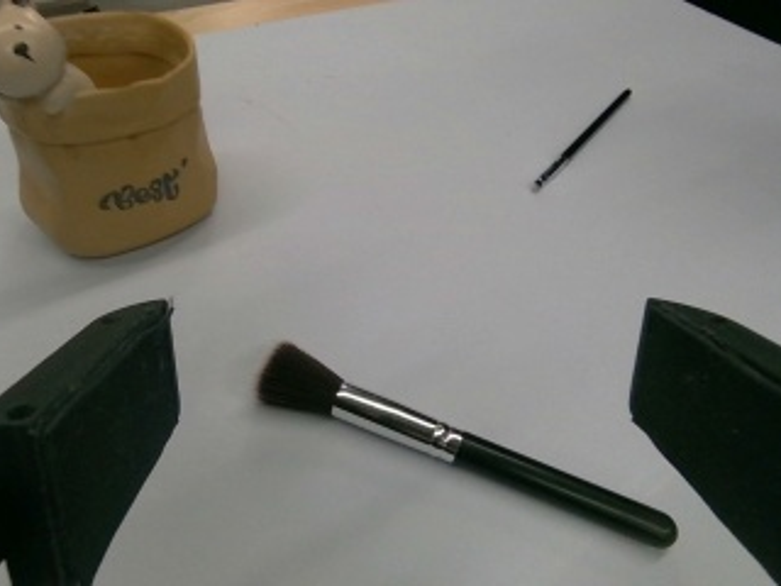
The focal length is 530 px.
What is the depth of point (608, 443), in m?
0.196
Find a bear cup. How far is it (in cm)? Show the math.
Position in the image: (118, 164)
Opposite edges: (16, 149), (201, 115)
Size in the image = sqrt((201 - 16)^2 + (149 - 115)^2) = 188 px
Actual size: about 7.1 cm
Depth = focal length * actual size / size in the image = 530 * 7.1 / 188 = 20.0 cm
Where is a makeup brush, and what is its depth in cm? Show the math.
Position in the image: (301, 384)
Opposite edges: (263, 368), (667, 516)
Size in the image = sqrt((667 - 263)^2 + (516 - 368)^2) = 430 px
Actual size: about 14.4 cm
Depth = focal length * actual size / size in the image = 530 * 14.4 / 430 = 17.7 cm
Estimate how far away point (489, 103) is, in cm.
35.0
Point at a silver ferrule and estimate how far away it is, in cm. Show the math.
Position in the image: (364, 408)
Opposite edges: (334, 398), (457, 446)
Size in the image = sqrt((457 - 334)^2 + (446 - 398)^2) = 132 px
Actual size: about 4.6 cm
Depth = focal length * actual size / size in the image = 530 * 4.6 / 132 = 18.5 cm
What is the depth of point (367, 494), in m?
0.178
